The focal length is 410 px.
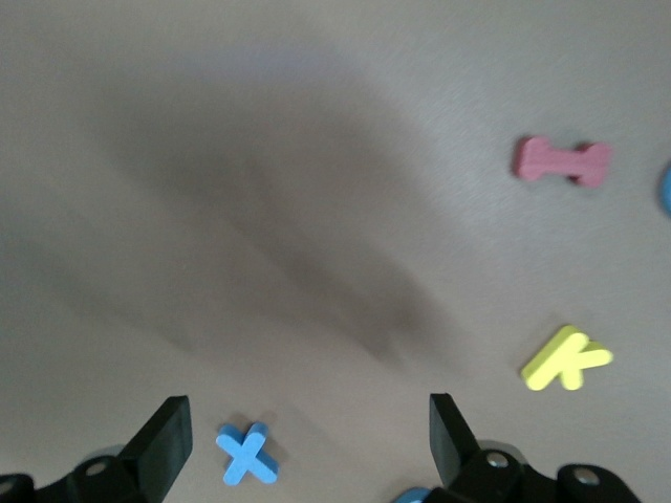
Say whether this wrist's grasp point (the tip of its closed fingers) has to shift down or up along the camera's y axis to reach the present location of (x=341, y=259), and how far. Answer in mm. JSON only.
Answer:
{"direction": "up", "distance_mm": 57}

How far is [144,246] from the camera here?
0.189 metres

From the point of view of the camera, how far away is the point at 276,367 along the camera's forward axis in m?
0.201

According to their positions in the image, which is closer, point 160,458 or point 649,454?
point 160,458

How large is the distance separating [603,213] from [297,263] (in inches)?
5.20

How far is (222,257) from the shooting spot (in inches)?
7.37

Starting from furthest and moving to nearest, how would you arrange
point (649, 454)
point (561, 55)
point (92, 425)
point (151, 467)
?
point (92, 425) > point (649, 454) > point (561, 55) > point (151, 467)

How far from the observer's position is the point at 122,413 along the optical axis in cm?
21.6

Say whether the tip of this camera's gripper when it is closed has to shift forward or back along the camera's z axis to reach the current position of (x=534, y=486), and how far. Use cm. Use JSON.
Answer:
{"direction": "back", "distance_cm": 6.4}

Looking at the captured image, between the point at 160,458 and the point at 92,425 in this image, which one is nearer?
the point at 160,458

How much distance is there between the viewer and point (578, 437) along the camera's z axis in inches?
7.71

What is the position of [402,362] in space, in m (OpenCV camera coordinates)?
(0.031, 0.052, 0.194)

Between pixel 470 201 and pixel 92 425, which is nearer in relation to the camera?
pixel 470 201

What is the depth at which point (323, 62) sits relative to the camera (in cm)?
16.0

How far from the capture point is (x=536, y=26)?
0.499 feet

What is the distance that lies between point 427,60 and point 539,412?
0.553 ft

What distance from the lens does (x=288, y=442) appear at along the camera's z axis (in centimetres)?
21.2

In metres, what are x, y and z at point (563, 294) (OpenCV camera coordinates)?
(0.100, 0.018, 0.178)

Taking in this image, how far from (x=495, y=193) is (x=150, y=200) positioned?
0.496 feet

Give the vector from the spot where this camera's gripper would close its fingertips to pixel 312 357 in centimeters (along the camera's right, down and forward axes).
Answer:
(-0.1, -0.9, 3.4)

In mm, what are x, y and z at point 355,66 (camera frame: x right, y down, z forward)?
(7, -74, 160)

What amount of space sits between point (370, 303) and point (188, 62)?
12.9 cm

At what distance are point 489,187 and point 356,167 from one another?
0.183ft

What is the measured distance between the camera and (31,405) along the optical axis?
21.8cm

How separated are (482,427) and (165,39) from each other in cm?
22.7

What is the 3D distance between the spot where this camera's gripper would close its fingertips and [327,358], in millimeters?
35

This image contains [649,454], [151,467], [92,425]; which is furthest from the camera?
[92,425]
